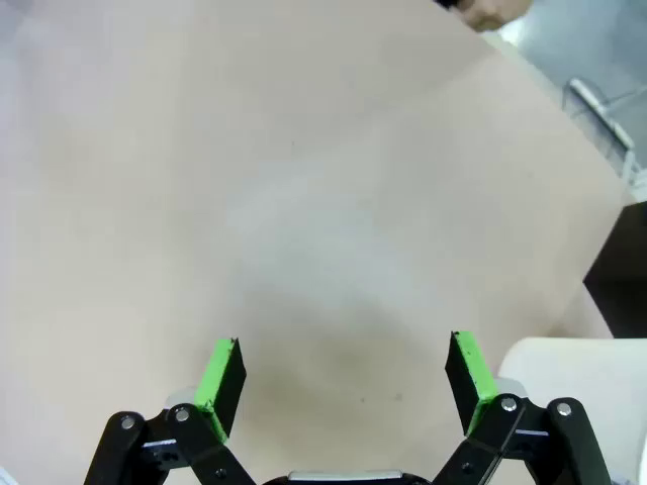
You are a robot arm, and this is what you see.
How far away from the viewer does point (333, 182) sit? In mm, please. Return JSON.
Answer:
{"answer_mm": 254}
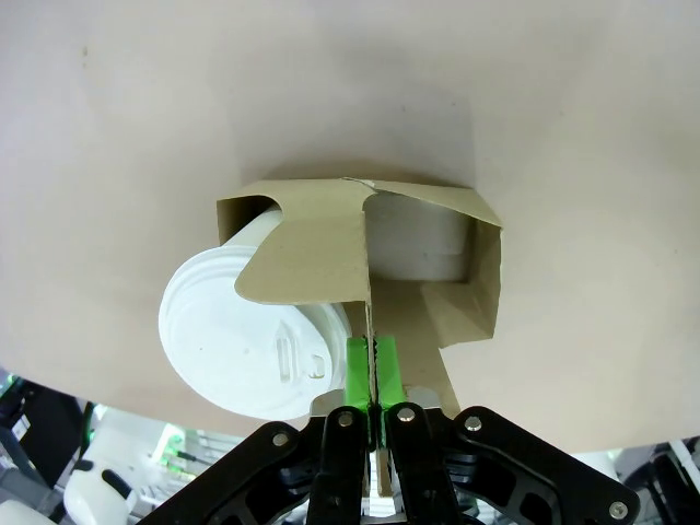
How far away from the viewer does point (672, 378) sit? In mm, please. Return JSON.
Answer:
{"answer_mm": 370}
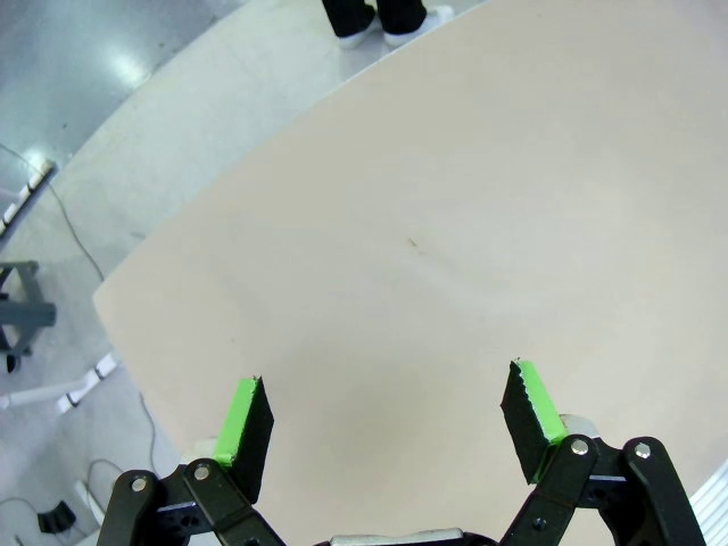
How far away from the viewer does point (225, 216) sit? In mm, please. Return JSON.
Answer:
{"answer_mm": 400}
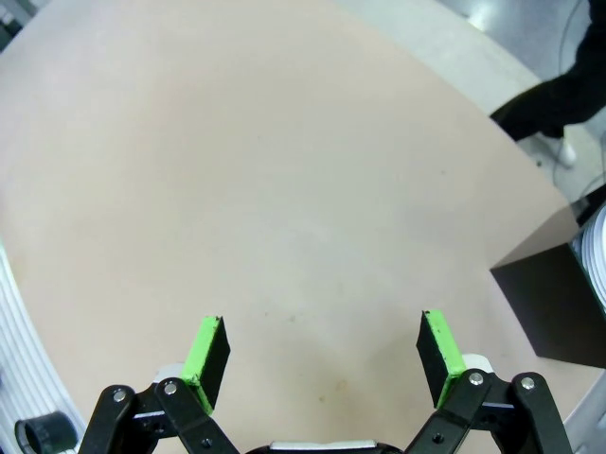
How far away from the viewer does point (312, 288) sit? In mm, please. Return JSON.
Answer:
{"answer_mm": 321}
